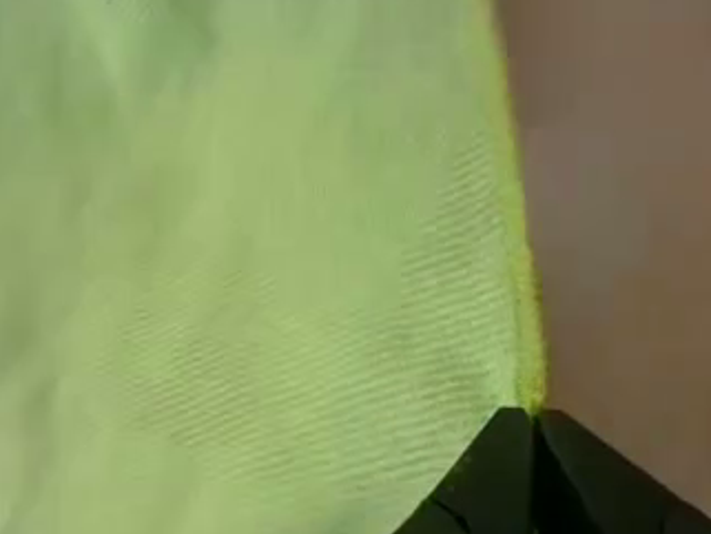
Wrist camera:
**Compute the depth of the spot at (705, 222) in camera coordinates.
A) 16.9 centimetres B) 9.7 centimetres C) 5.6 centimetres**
A)

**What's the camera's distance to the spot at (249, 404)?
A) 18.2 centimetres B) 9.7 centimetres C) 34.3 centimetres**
A)

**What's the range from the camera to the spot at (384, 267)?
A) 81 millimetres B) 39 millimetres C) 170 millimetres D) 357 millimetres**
C)

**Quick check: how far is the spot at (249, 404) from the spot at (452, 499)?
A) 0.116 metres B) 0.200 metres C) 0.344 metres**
A)

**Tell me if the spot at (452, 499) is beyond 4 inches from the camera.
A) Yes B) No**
B)

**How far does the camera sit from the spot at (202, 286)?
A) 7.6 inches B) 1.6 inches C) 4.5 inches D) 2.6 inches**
A)

